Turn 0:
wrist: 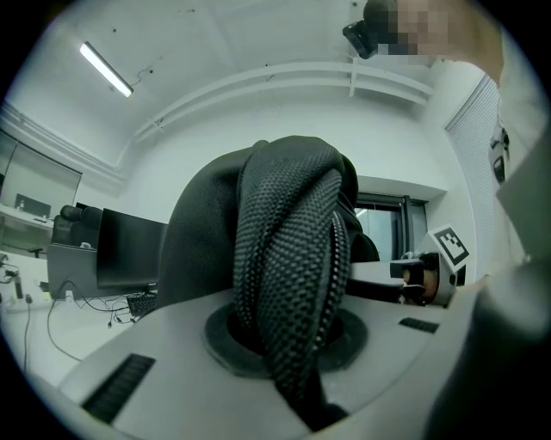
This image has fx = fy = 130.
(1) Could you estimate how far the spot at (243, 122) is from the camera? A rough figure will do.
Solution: It's 4 ft away.
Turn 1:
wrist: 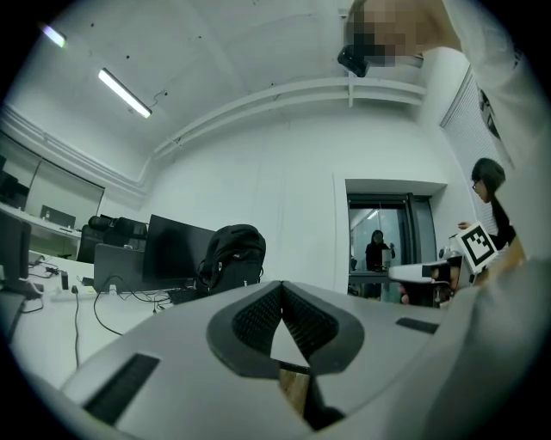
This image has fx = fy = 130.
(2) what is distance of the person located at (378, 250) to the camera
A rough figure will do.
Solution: It's 4 ft away.
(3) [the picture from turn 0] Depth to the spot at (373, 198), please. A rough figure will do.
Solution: Around 3 ft.
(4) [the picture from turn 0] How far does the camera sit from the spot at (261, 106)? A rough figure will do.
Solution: It's about 4 ft away.
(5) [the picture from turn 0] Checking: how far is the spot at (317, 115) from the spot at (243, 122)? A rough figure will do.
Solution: roughly 3 ft
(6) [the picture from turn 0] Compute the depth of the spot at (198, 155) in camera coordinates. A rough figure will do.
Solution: Around 4 ft.
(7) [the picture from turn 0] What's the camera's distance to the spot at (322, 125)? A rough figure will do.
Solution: Approximately 4 ft.
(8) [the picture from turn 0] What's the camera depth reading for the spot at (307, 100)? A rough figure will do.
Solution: I'd say 4 ft.
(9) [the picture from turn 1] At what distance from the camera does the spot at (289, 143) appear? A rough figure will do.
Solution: 5 ft from the camera.
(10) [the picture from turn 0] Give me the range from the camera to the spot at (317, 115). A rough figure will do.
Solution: Estimated at 4 ft.
